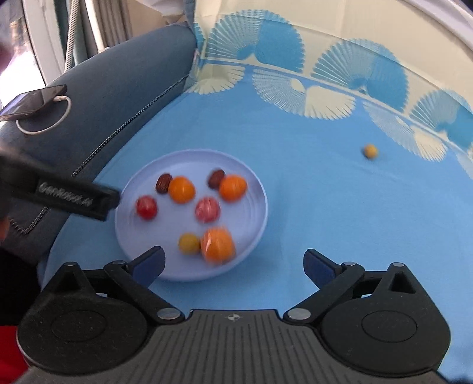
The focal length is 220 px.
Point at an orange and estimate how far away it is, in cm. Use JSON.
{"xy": [181, 191], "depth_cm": 28.7}
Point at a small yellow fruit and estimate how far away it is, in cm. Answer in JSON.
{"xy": [189, 243], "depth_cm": 25.0}
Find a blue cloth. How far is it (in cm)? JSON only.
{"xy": [403, 207], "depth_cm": 29.7}
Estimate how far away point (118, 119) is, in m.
0.351
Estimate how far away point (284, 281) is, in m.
0.239
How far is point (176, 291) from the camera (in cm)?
23.1
